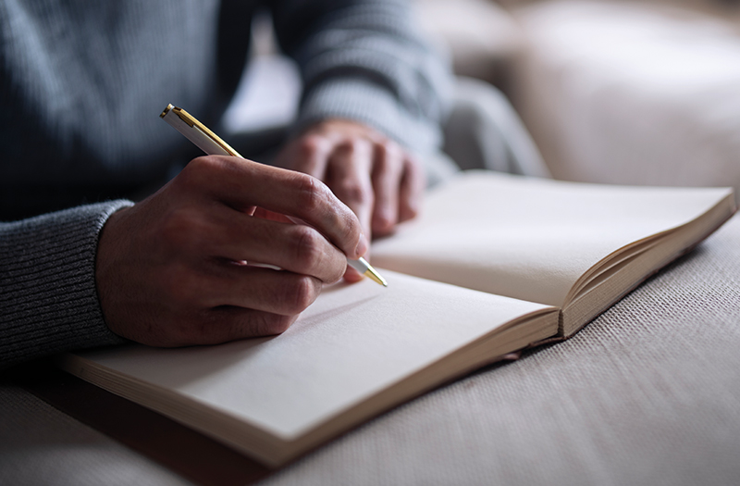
The depth of the gold pen at [225, 149] is 27.3 cm.
The 3D distance between the gold pen at [225, 149] and the surface at [571, 276] comes to 16.3 cm.
The surface at [571, 276] has a depth from the camera of 27.3 cm.
